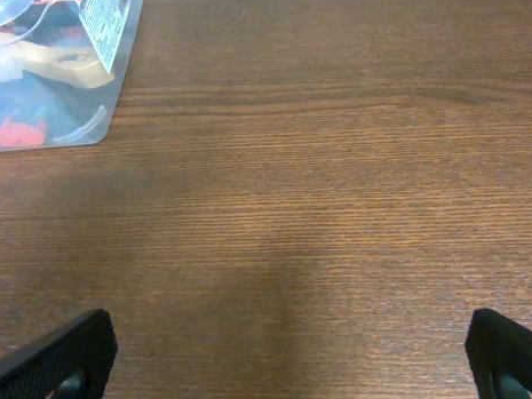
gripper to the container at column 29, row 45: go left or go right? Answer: I'd say left.
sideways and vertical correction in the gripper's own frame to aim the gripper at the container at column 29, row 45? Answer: It's 12.5 centimeters left and 6.2 centimeters up in the gripper's frame.
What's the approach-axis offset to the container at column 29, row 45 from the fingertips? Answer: Approx. 11.8 centimeters.
